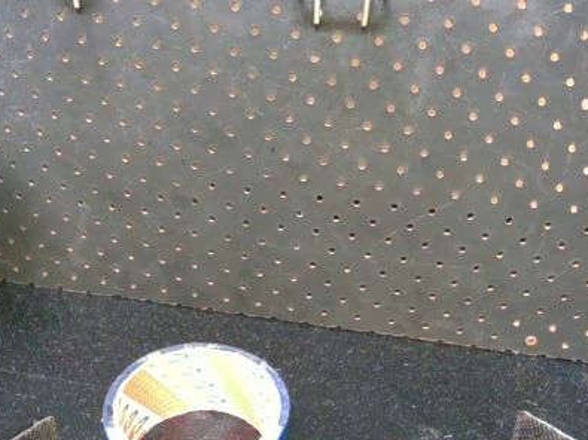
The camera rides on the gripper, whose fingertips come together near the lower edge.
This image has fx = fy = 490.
Input: Is the pegboard @ (x=459, y=176) still farther away than 20 inches along the line the tool tip is pointing?
Output: no
Input: Right or left: which way to slide the gripper toward the pegboard @ (x=459, y=176)?
Output: right
